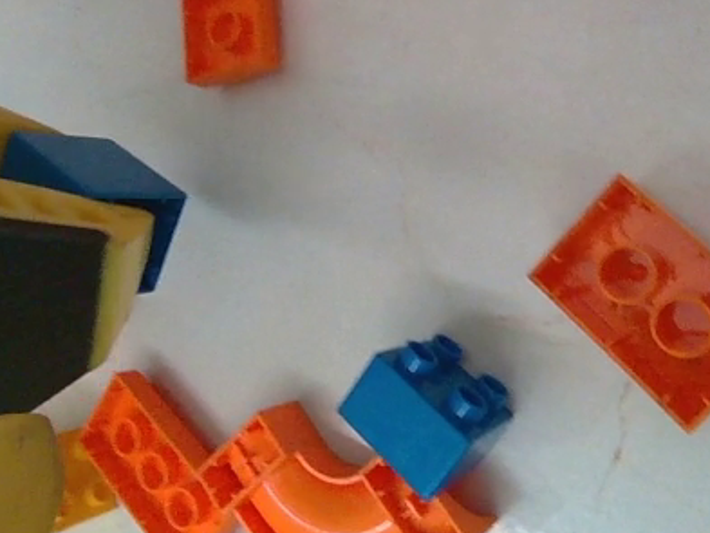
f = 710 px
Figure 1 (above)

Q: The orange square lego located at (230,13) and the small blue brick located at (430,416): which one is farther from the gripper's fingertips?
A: orange square lego
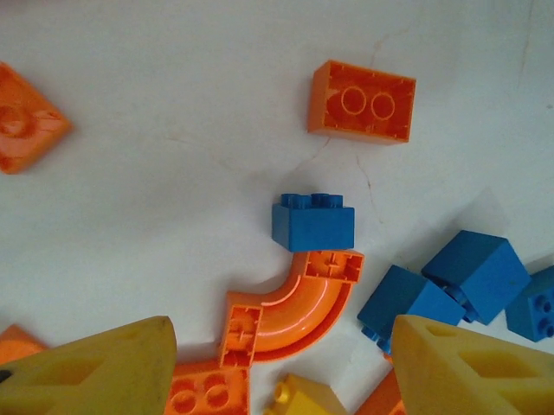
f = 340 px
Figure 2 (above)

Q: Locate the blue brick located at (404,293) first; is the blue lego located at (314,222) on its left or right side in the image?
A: left
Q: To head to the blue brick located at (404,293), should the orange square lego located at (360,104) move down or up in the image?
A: down
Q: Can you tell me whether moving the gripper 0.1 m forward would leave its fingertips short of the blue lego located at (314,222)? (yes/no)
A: no
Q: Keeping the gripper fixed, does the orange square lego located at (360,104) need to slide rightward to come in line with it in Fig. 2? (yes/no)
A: no
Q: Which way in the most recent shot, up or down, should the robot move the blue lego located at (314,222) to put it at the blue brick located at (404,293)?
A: down
